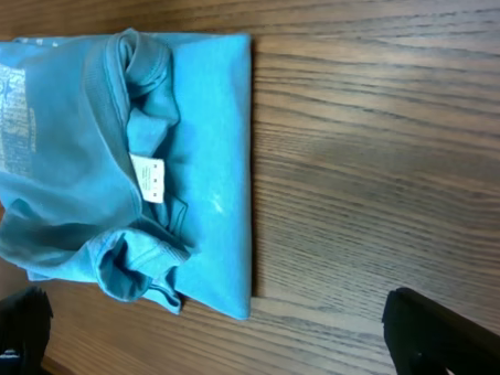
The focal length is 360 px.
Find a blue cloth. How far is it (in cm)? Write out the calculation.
Pixel: (98, 98)
Opposite edges: (118, 34), (119, 299)
Apparent size = √((119 - 118)² + (299 - 34)²) = 265 px
Physical size ≈ 16.7 cm
Distance from the camera = focal length · physical size / apparent size = 360 · 16.7 / 265 = 22.7 cm
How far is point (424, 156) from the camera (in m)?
0.19
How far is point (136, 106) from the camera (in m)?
0.23
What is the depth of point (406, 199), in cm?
19.4
